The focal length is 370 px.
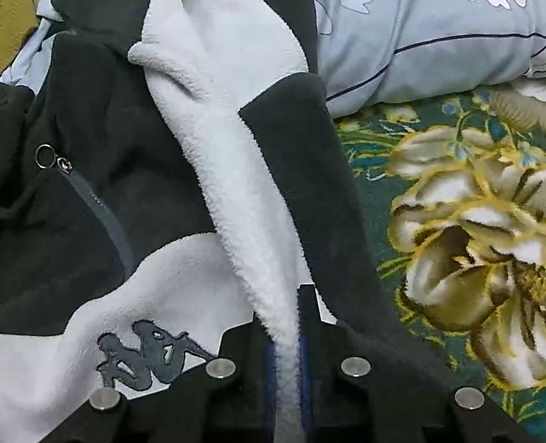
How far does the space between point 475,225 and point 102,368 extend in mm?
229

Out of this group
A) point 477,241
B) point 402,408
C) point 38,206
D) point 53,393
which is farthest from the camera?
point 477,241

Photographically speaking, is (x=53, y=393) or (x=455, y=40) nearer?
(x=53, y=393)

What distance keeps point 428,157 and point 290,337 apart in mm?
193

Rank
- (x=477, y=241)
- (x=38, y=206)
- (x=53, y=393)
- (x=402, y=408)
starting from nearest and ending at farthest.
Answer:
(x=402, y=408), (x=53, y=393), (x=38, y=206), (x=477, y=241)

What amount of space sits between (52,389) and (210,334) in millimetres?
88

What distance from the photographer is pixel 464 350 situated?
0.607 feet

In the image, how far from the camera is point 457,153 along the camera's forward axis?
0.781 feet

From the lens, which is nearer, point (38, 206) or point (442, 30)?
point (38, 206)

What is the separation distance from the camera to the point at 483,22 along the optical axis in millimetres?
221

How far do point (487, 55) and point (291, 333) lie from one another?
10.24 inches

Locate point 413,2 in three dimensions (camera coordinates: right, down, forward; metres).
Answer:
(0.106, -0.165, 0.230)

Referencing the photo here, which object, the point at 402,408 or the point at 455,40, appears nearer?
the point at 402,408

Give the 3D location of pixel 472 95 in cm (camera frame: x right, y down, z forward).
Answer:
(16.1, -10.0, 25.5)

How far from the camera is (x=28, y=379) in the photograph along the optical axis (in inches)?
5.72

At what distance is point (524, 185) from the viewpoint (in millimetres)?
220

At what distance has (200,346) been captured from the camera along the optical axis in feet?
0.496

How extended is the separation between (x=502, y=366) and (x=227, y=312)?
0.534 ft

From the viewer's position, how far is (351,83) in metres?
0.241

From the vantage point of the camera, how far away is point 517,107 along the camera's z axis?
0.246 m

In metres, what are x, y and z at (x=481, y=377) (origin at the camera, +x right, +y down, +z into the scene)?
(0.120, 0.092, 0.177)

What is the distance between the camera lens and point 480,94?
0.835ft

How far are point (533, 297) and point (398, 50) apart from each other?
0.191 metres
